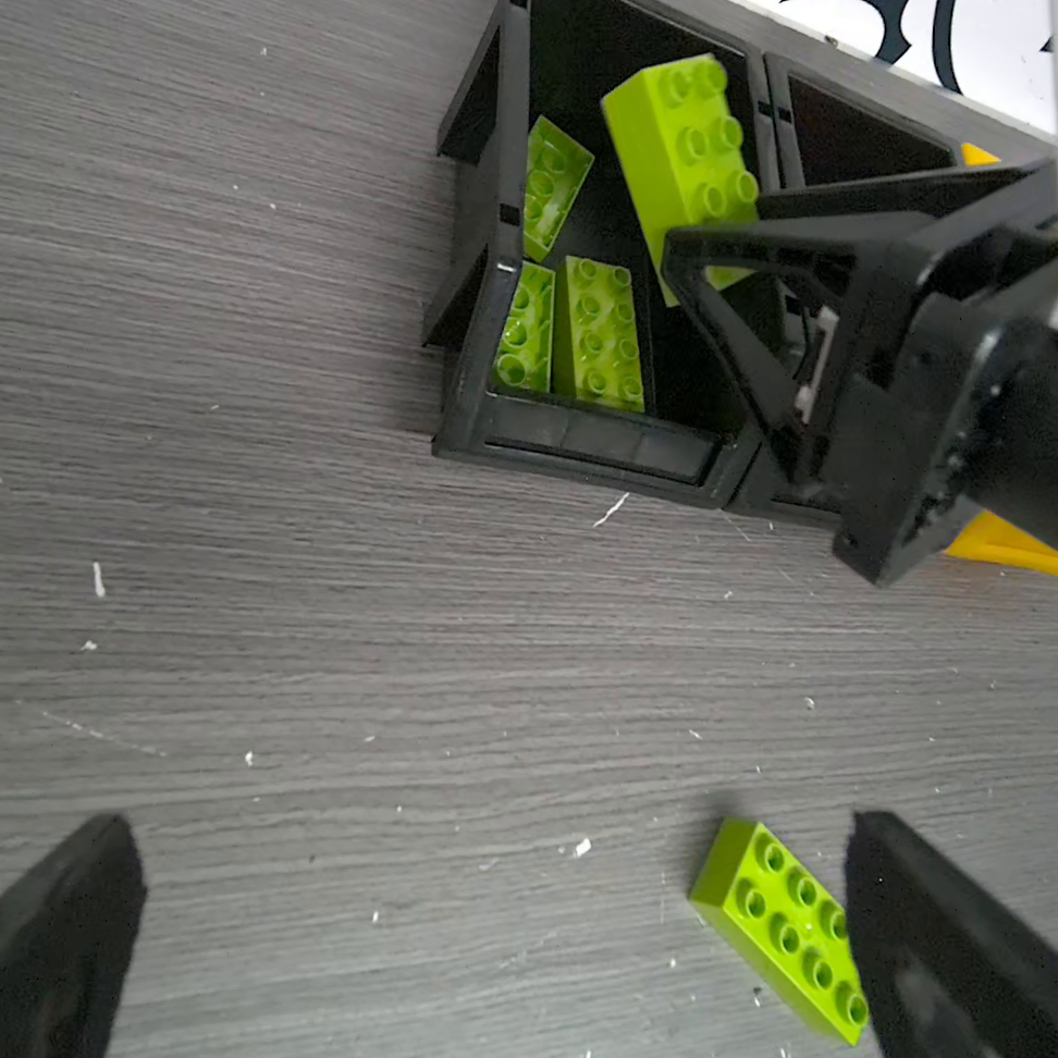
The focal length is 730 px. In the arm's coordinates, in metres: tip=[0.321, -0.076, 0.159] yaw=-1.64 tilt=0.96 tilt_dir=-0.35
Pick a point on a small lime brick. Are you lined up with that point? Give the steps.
Small lime brick: pixel (599, 374)
Where the gripper would land if it went straight down: (290, 837)
Offset right in the picture ≈ 0.100 m
Offset up in the picture ≈ 0.152 m
Picture right, in the arm's axes = (cos(yaw), sin(yaw)) = (cos(-1.64), sin(-1.64)) = (-0.069, -0.998)
Picture up, in the arm's axes = (-sin(yaw), cos(yaw)) = (0.998, -0.069)
Move = offset right × picture right + offset up × picture up = 0.100 × (-0.069, -0.998) + 0.152 × (0.998, -0.069) = (0.145, -0.110) m
New position = tip + move = (0.321, -0.076) + (0.145, -0.110) = (0.466, -0.186) m
Length of the move = √(0.145² + (-0.110)²) = 0.182 m
Lined up (within 0.02 m)? 0.182 ≥ 0.02, so no
